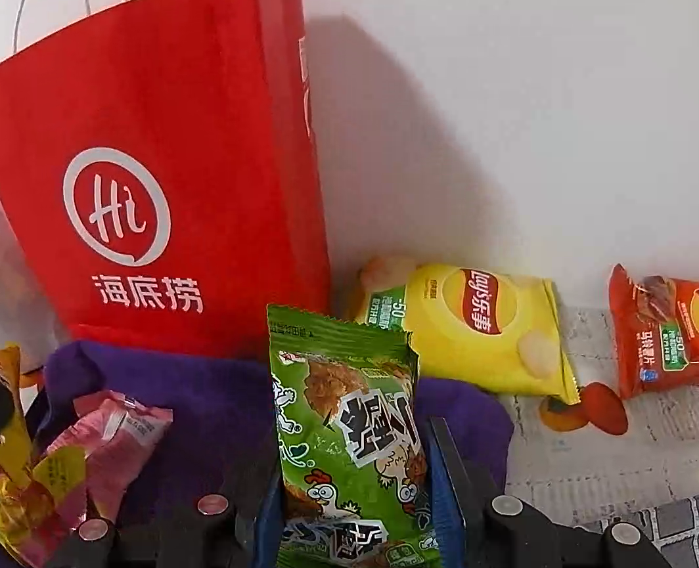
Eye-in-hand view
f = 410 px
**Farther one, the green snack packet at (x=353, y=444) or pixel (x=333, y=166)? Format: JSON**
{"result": "pixel (x=333, y=166)"}

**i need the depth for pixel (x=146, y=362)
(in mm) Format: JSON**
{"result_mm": 280}

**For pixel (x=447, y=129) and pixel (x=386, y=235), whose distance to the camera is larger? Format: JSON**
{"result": "pixel (x=386, y=235)"}

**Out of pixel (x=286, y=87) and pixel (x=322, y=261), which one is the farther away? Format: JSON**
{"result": "pixel (x=322, y=261)"}

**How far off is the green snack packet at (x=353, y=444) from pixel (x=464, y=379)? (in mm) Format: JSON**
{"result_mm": 196}

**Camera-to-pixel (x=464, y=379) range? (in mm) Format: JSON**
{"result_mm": 267}

